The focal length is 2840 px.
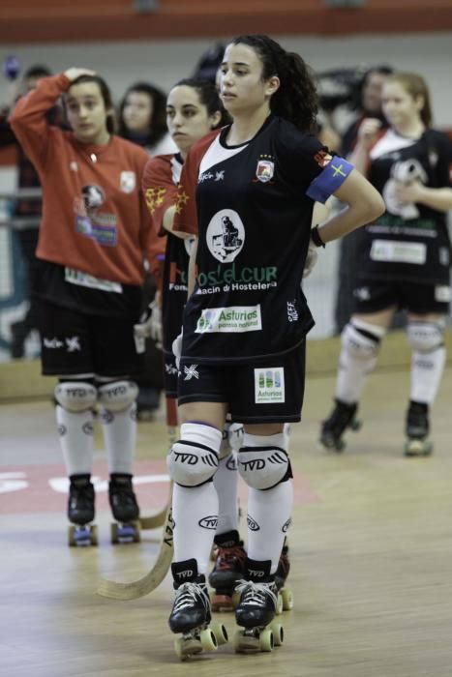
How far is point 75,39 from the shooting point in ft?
82.7

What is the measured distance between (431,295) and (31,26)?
12258 mm

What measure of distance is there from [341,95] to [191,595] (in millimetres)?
11472

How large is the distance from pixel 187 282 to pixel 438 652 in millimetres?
1843

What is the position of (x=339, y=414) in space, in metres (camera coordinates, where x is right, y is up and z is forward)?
(0.53, -0.35, 13.21)

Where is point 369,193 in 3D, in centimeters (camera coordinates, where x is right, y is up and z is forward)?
(36, 37, 721)

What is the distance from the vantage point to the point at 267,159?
7141mm

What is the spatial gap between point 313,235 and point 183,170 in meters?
0.43

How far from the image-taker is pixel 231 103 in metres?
7.27

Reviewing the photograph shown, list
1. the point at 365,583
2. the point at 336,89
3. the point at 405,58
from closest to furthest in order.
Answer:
the point at 365,583 → the point at 336,89 → the point at 405,58

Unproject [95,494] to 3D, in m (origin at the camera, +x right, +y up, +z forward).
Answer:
(-0.49, -0.59, 10.63)

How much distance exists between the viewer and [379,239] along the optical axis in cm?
1291

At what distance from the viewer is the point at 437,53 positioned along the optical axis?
90.6 ft

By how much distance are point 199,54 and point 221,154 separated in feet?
62.9

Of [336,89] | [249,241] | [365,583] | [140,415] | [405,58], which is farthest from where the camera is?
[405,58]

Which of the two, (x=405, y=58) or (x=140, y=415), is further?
(x=405, y=58)

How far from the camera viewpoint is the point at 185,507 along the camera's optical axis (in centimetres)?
717

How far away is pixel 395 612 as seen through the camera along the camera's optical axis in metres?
7.84

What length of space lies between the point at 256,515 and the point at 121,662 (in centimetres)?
62

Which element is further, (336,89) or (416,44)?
(416,44)

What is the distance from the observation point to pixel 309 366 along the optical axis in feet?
57.2

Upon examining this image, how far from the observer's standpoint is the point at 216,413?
722 cm

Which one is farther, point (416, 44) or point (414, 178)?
point (416, 44)
